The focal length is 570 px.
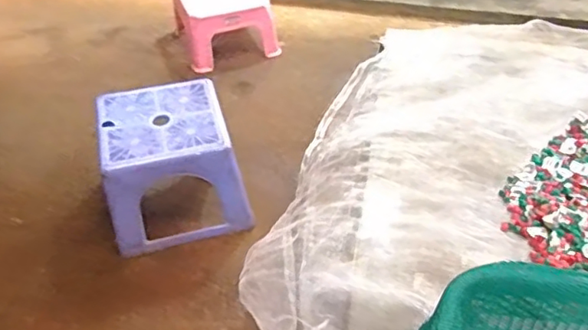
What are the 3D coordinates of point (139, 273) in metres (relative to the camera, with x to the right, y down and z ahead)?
(-0.271, 0.200, 1.070)

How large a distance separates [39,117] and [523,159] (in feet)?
3.728

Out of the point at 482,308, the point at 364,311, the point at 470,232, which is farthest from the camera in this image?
the point at 470,232

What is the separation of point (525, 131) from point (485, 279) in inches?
21.85

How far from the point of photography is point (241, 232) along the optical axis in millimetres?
1161

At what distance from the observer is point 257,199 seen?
4.027 ft

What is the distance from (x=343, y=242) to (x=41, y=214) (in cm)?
62.7

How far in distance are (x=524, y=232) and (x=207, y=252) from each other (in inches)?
23.40

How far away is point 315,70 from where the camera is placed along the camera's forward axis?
1573 mm

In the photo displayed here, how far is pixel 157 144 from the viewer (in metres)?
1.041

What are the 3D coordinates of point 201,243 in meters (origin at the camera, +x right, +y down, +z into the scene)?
(-0.174, 0.155, 1.140)

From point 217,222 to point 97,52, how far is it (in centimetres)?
75.7

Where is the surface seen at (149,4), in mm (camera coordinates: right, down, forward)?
(-428, -488, 1861)

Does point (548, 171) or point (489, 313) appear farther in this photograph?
point (548, 171)

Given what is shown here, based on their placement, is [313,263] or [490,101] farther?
[490,101]

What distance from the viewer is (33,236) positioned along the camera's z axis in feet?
3.811

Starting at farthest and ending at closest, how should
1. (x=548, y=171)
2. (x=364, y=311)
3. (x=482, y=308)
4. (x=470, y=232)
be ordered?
(x=548, y=171) → (x=470, y=232) → (x=364, y=311) → (x=482, y=308)

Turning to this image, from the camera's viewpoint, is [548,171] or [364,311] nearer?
[364,311]

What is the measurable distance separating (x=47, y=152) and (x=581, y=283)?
45.63 inches

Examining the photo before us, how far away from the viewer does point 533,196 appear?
983 millimetres

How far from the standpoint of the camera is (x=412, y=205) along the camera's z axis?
98.1 centimetres

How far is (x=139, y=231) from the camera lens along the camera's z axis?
1.084m

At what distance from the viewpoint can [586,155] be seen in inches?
40.60
